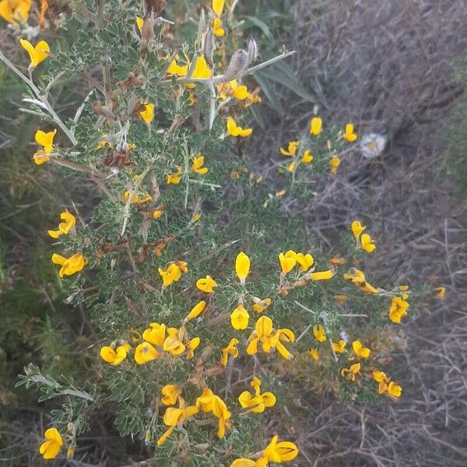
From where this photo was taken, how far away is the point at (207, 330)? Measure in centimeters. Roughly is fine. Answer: Roughly 47 centimeters
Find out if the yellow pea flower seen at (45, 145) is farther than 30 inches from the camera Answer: No
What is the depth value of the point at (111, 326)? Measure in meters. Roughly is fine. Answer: Roughly 0.47 meters
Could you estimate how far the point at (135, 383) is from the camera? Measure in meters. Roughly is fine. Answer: Roughly 0.45 meters
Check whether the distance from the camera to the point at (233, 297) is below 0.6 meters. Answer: Yes
